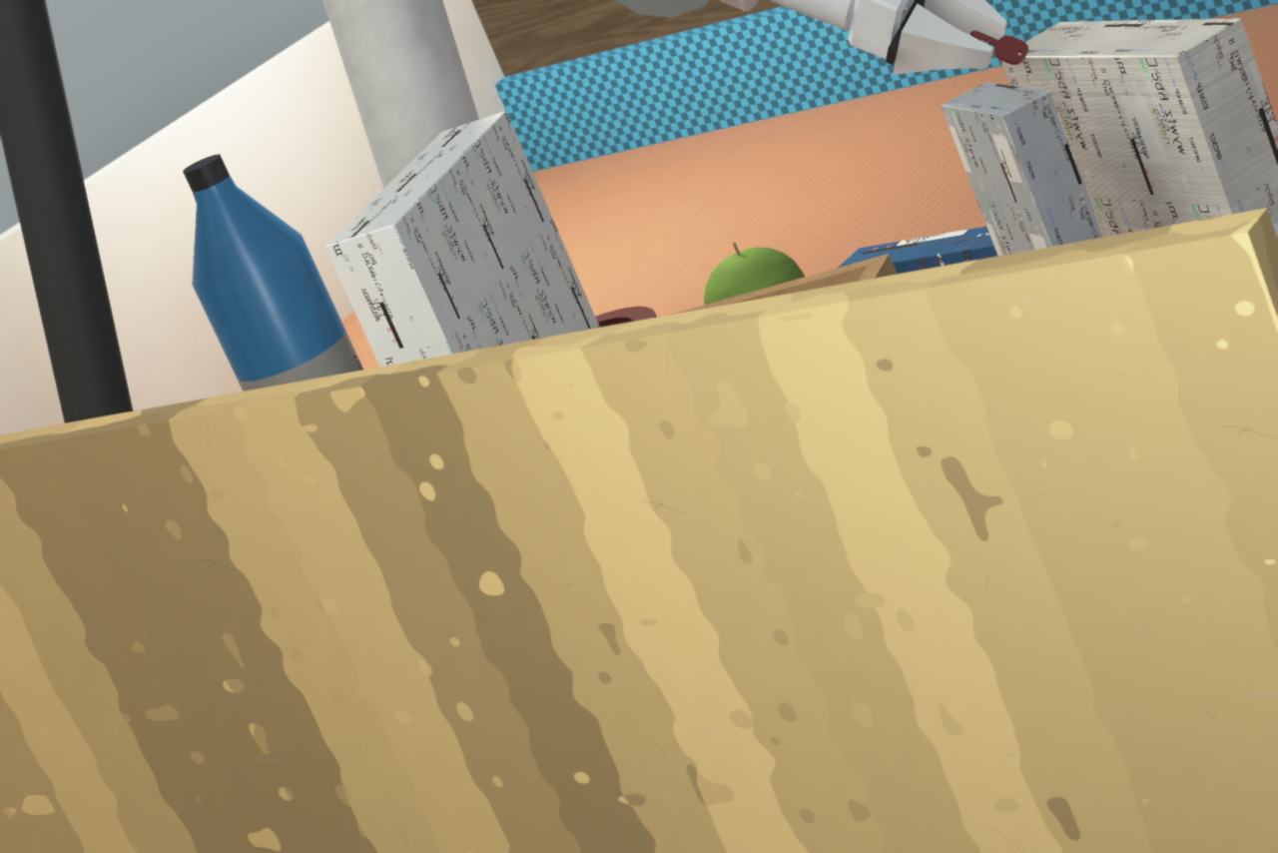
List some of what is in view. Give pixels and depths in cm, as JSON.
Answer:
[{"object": "box", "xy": [1159, 118], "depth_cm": 194.2}]

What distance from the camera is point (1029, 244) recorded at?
1.940 m

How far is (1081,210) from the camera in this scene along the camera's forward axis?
1914 millimetres

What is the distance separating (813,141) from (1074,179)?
33.89 inches

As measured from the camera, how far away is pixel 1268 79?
237.0cm

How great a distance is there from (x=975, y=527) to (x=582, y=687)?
23.7 cm

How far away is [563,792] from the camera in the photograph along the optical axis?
135.0 centimetres

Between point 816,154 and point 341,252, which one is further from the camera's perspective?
point 816,154

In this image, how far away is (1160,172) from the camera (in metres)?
1.972

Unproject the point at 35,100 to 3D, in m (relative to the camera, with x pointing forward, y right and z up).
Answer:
(1.929, -0.397, 0.214)

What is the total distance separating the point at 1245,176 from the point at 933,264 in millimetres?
315

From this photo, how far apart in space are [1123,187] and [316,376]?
1.948 ft

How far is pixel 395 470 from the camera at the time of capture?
4.276 ft

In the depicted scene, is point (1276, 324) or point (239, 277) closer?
point (1276, 324)

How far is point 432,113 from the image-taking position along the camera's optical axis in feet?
6.745

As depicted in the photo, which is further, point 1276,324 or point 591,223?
point 591,223

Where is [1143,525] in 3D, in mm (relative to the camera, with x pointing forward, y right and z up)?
(1108, 191, -38)

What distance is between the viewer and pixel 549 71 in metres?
3.012
